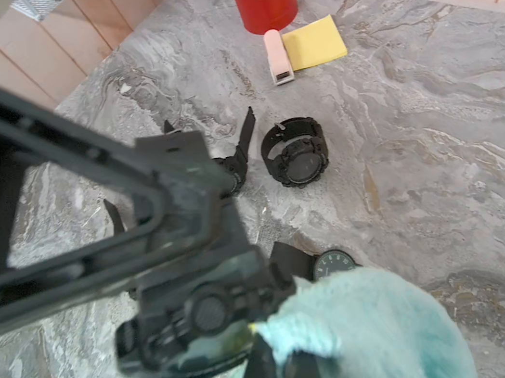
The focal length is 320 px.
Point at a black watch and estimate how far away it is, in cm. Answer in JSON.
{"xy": [302, 161], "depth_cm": 33.0}
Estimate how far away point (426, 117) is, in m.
0.360
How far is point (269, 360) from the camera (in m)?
0.072
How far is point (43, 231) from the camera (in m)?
0.413
